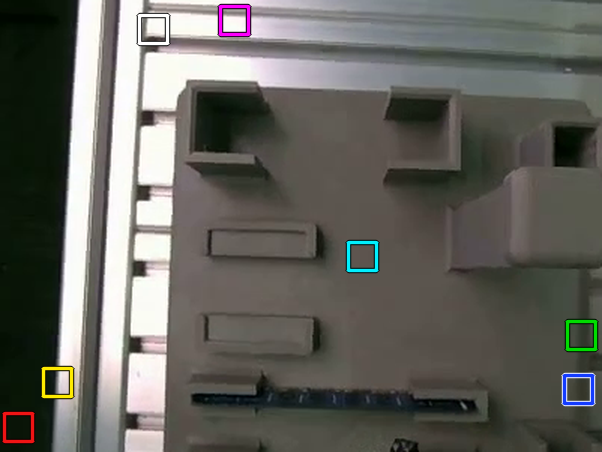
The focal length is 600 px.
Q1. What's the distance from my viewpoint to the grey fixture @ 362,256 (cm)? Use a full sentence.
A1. The grey fixture @ 362,256 appears at a camera distance of 30.4 cm.

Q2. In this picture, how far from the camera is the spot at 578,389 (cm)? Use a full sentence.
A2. The spot at 578,389 appears at a camera distance of 29.6 cm.

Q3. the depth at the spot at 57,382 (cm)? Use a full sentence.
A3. Measured from the camera, the spot at 57,382 is 31.5 cm away.

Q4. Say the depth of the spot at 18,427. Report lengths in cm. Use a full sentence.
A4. The spot at 18,427 lies at roughly 113.0 cm from the camera.

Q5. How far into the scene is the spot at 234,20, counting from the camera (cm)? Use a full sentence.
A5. The camera is separated from the spot at 234,20 by 32.5 cm.

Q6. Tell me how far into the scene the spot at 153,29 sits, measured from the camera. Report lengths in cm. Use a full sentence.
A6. From where the picture was taken, the spot at 153,29 is about 32.7 cm away.

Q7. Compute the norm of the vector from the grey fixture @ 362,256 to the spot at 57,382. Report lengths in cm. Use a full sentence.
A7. As the crow flies, the grey fixture @ 362,256 to the spot at 57,382 is 17.1 cm.

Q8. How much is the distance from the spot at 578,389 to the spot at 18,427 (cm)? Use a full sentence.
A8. Measured point to point, the spot at 578,389 and the spot at 18,427 are 110.8 cm apart.

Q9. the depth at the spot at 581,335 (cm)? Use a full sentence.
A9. The distance from the camera to the spot at 581,335 is 29.8 cm.

